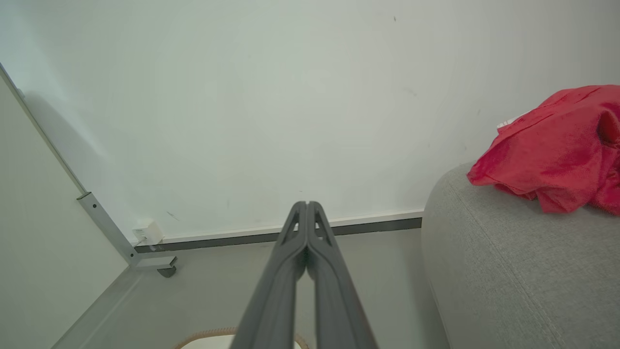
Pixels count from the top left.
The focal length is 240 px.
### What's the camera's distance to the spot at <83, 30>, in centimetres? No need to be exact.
Depth: 61 cm.

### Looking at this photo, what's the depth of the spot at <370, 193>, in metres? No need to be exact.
0.74 m.

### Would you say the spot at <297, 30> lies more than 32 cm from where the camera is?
yep

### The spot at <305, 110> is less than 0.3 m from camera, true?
nope

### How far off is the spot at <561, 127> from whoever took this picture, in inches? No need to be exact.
Depth: 9 in.

